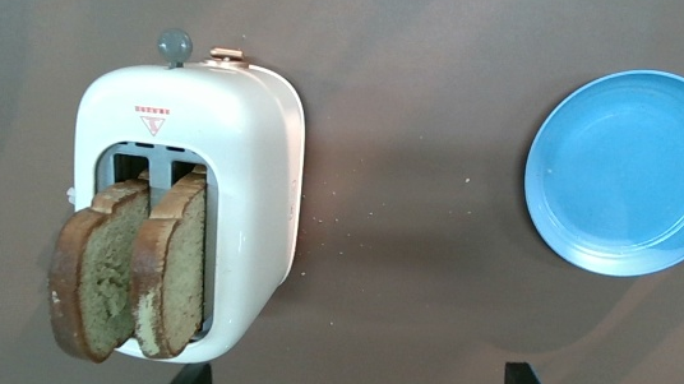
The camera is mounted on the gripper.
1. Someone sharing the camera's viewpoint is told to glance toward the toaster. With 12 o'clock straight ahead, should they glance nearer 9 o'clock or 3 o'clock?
9 o'clock
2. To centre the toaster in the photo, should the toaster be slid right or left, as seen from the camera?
right
